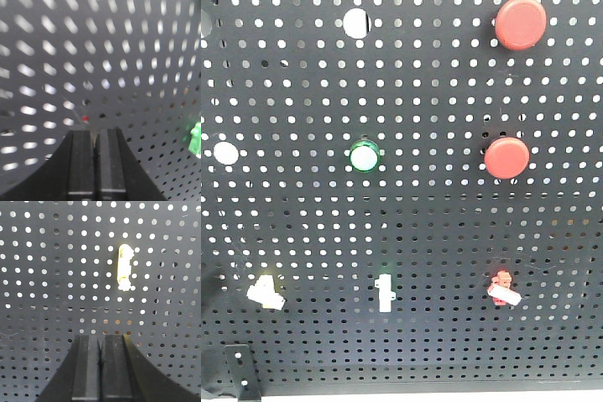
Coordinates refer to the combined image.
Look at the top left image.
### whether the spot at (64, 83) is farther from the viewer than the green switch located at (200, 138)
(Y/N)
N

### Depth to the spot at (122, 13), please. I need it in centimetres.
15.5 centimetres

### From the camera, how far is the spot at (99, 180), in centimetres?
7.7 centimetres

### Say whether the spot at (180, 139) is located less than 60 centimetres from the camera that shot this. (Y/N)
Y

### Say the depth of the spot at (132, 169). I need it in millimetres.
83 millimetres

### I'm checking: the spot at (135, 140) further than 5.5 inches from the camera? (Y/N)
Y

